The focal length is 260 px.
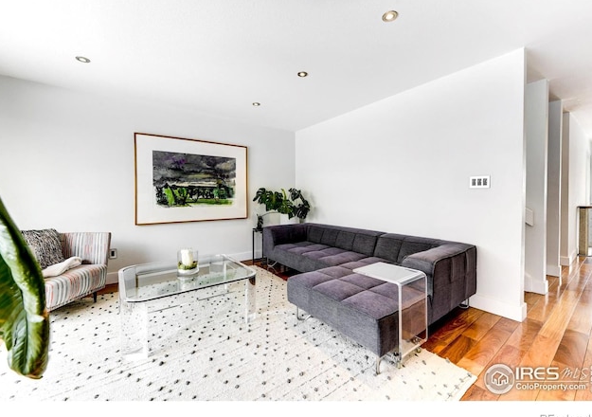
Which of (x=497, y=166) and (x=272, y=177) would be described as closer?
(x=497, y=166)

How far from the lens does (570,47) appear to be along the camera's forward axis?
7.42 feet

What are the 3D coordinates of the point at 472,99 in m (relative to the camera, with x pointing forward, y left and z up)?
(2.57, -1.77, 1.09)

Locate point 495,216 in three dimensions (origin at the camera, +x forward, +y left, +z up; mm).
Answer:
(2428, -1900, -77)

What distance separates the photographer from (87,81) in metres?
2.87

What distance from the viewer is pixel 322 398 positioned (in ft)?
4.76

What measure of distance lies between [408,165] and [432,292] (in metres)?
1.68

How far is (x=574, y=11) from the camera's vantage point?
1.81 meters

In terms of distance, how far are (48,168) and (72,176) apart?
0.22 m

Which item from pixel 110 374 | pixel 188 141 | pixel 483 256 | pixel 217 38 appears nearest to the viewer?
pixel 110 374

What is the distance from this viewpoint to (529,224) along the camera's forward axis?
115 inches

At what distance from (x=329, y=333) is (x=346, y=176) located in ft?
8.20

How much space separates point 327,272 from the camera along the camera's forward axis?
2.46 metres

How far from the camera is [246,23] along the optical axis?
1.91 metres

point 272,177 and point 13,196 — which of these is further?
point 272,177

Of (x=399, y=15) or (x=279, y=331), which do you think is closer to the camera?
(x=399, y=15)

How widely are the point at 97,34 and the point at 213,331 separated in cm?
257

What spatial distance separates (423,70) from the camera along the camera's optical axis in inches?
103

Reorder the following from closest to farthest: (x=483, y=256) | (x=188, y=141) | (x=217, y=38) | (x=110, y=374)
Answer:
(x=110, y=374)
(x=217, y=38)
(x=483, y=256)
(x=188, y=141)

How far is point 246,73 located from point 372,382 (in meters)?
2.90

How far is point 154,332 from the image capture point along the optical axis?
7.19ft

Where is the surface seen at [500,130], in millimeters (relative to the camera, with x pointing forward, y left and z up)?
(2392, -1913, 730)

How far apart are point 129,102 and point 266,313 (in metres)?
3.28
